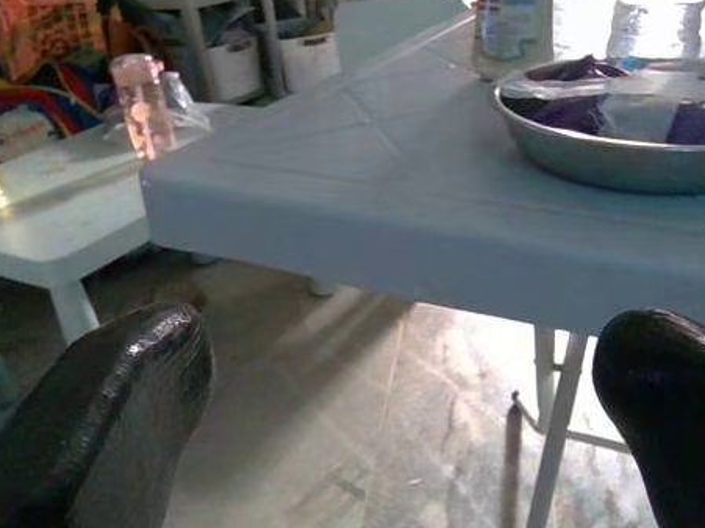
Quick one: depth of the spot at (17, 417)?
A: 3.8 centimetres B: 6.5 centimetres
B
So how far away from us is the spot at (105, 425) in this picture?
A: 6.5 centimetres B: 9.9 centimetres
A
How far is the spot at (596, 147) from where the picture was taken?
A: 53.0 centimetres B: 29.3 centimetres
B
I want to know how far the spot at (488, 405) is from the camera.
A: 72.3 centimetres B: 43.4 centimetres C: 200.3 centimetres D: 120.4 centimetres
D
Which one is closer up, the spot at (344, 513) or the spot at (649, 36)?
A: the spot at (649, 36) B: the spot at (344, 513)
A
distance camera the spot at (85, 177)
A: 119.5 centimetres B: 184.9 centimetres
A
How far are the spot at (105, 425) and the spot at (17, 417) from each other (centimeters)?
0.9 centimetres
